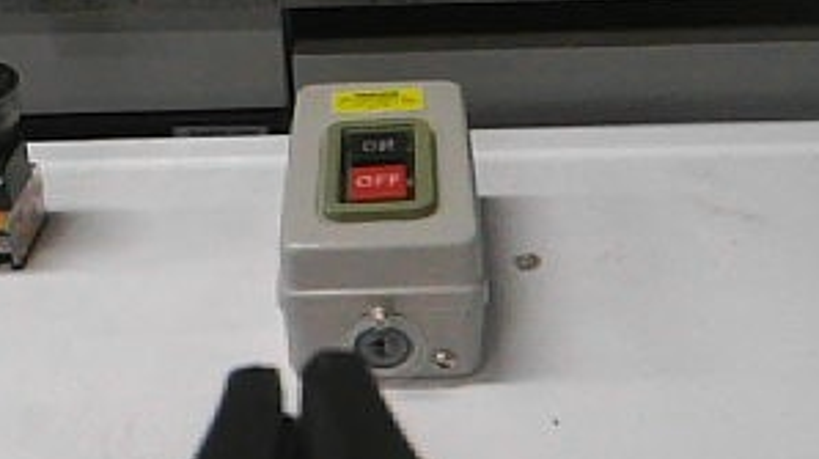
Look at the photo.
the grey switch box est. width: 57 millimetres
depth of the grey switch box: 380 millimetres
